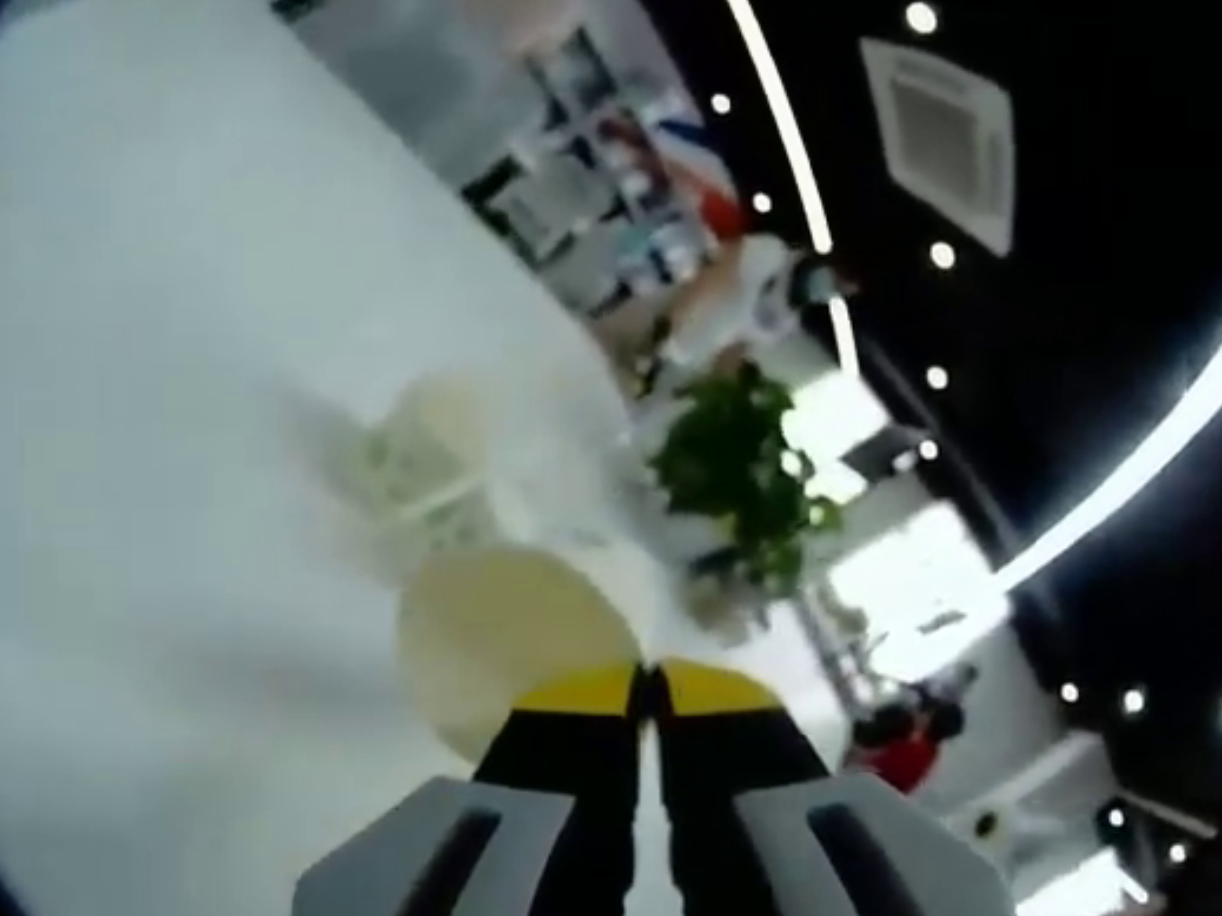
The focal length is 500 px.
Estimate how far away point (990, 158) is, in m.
1.472
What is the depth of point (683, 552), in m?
0.800
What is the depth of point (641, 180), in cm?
490.1
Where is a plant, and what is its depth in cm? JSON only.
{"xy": [728, 467], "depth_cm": 70.8}
